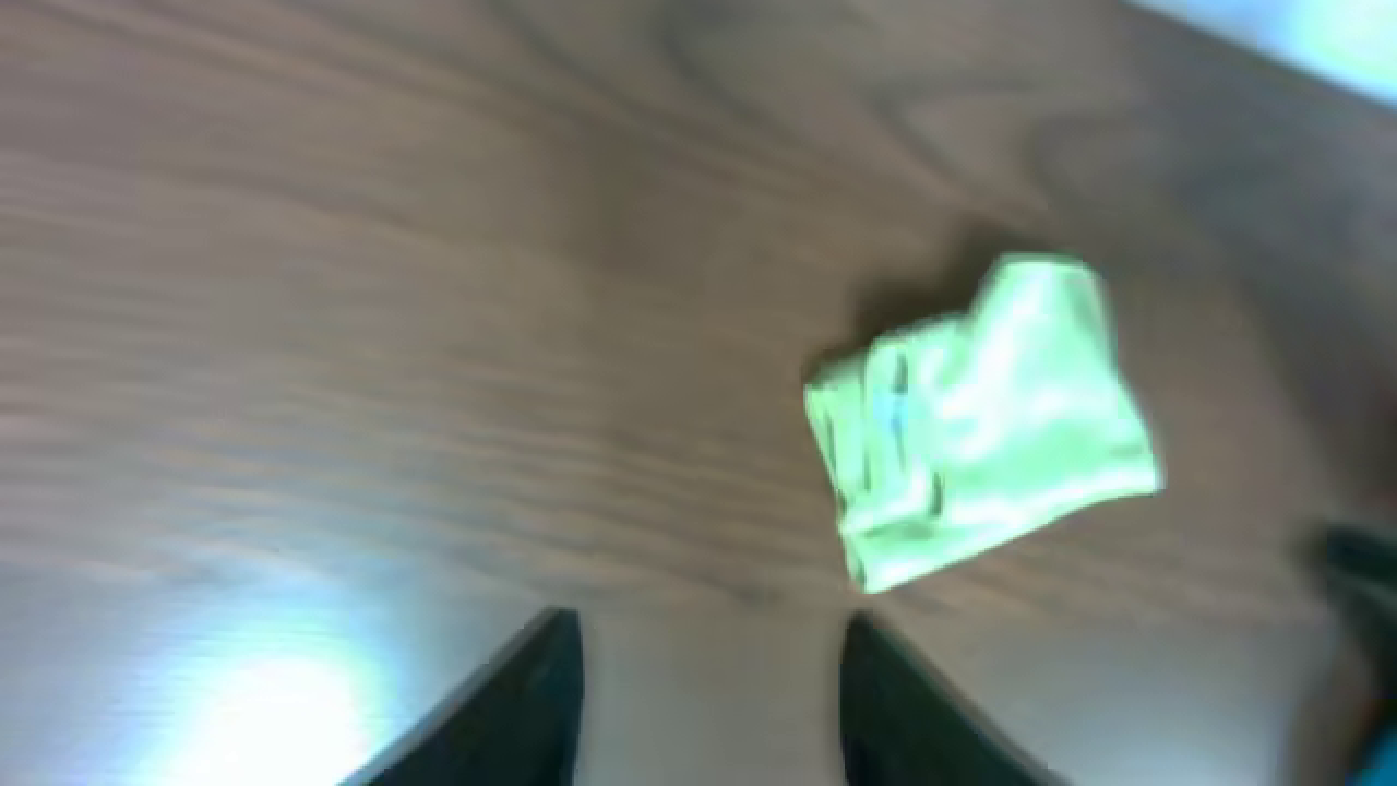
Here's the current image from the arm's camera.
<question>I'm wondering whether the fabric @ (x=983, y=435) is less wide than 2 inches.</question>
<answer>nope</answer>
<question>What's the depth of the fabric @ (x=983, y=435) in this frame, in inches?</question>
<answer>12.4</answer>
